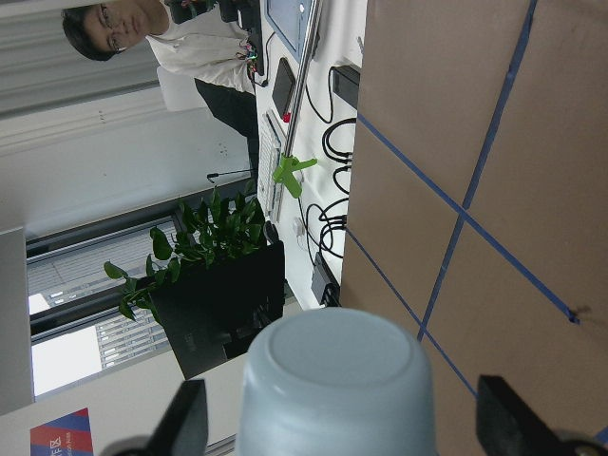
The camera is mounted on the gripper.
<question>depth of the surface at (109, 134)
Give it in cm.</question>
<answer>Its depth is about 345.4 cm.</answer>
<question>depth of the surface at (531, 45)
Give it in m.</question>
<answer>Looks like 0.362 m.</answer>
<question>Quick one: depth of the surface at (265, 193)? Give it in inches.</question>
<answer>That's 58.2 in.</answer>
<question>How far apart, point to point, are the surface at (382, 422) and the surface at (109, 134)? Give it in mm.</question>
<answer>Close to 3766 mm.</answer>
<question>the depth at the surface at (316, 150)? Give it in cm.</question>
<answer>Roughly 102.9 cm.</answer>
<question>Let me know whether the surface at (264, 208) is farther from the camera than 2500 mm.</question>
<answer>No</answer>
